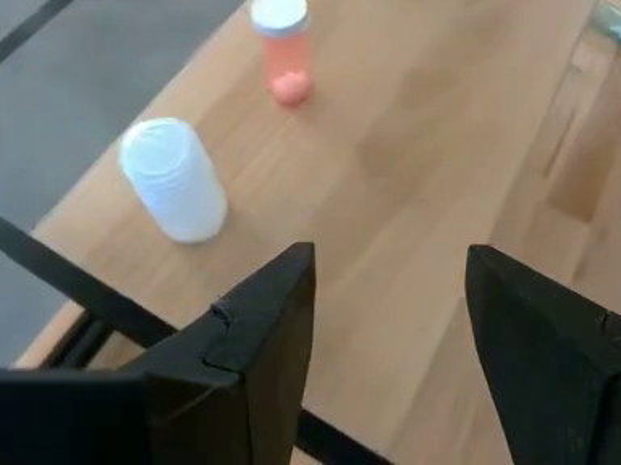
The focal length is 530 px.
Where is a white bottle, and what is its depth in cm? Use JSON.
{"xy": [170, 178], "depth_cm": 20.4}
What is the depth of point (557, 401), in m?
0.072
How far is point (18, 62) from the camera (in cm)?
157.3
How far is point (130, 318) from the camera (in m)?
0.220
